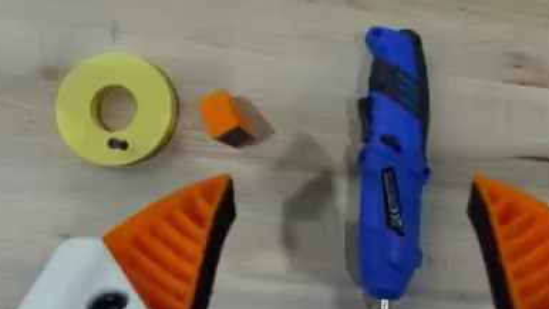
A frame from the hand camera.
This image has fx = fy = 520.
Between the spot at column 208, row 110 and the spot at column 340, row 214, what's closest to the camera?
spot at column 208, row 110
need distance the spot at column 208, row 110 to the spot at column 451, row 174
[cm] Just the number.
20
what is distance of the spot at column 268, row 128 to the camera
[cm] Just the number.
43
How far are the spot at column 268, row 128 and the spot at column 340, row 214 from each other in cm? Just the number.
9
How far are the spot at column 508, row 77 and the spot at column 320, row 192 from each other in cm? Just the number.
18
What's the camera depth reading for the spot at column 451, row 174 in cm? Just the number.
41
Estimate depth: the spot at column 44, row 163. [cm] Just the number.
44
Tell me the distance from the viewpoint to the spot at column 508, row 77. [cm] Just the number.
41
